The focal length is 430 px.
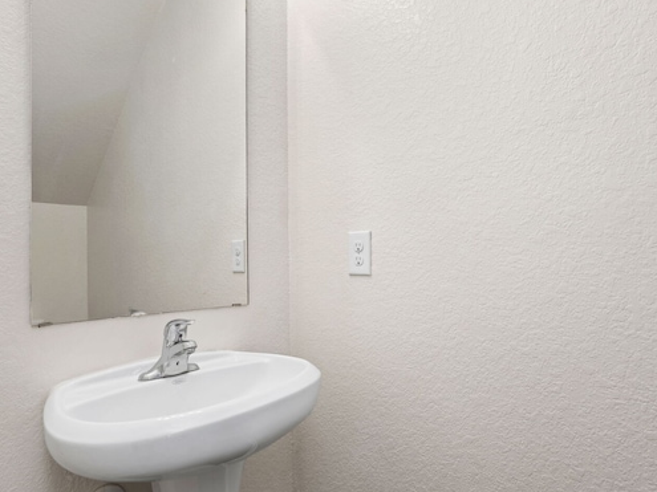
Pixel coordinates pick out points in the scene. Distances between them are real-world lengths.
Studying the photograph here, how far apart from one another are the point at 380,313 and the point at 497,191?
415mm

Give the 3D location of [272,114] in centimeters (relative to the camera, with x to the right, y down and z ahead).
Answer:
(-17, -40, 133)

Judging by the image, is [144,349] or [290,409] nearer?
[290,409]

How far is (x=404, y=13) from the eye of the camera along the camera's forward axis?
109cm

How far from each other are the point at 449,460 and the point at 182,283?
30.8 inches

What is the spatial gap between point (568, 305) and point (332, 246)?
61 cm

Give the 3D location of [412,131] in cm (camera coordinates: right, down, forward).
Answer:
(20, -28, 106)

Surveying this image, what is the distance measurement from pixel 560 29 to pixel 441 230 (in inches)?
18.0

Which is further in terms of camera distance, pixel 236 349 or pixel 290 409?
pixel 236 349

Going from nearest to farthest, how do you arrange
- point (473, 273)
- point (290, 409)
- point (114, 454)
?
point (114, 454) → point (290, 409) → point (473, 273)

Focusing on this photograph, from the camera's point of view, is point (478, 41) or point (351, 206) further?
point (351, 206)

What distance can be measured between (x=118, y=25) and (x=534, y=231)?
106 cm

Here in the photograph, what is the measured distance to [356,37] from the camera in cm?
118

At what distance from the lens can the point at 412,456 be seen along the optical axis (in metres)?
1.05

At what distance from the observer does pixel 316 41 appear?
4.20ft

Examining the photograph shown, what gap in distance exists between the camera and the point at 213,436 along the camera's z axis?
0.69 meters

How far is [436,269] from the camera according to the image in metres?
1.02

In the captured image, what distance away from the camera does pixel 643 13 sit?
0.77 m

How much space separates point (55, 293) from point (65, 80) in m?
0.46

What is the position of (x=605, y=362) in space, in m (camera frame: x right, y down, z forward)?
(0.52, 0.22, 0.79)

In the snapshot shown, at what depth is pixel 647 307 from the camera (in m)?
0.76

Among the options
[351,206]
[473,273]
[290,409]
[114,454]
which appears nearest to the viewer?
[114,454]

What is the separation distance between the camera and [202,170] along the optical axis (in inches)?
47.0
